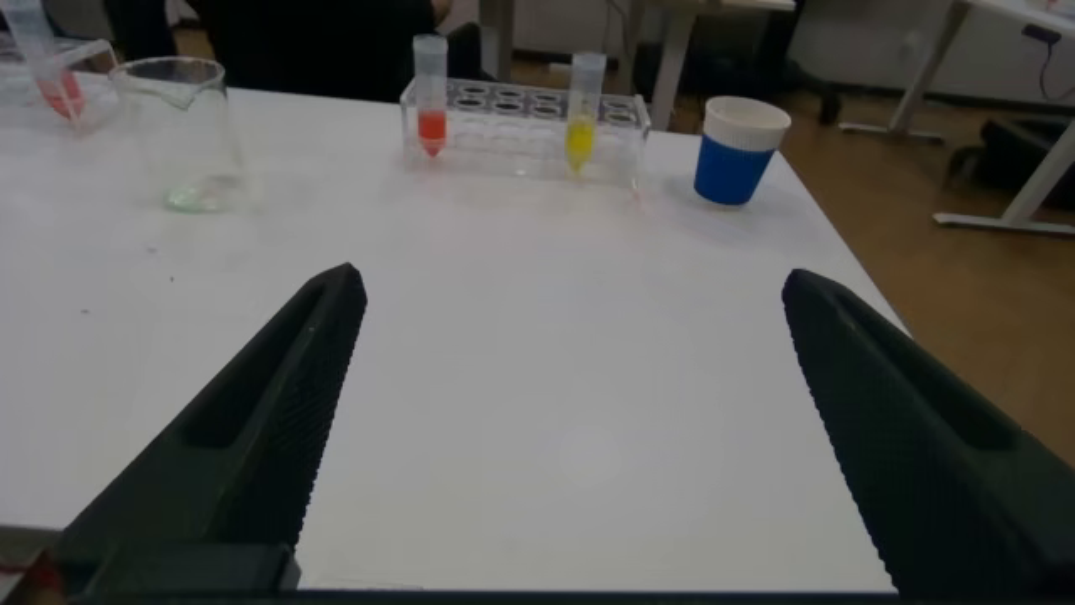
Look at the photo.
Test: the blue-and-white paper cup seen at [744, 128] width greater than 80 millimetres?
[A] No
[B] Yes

A

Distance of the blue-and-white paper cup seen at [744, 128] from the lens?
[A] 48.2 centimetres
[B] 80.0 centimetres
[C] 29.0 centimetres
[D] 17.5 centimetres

A

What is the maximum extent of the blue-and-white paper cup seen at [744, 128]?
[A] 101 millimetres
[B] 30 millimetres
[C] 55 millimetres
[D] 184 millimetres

A

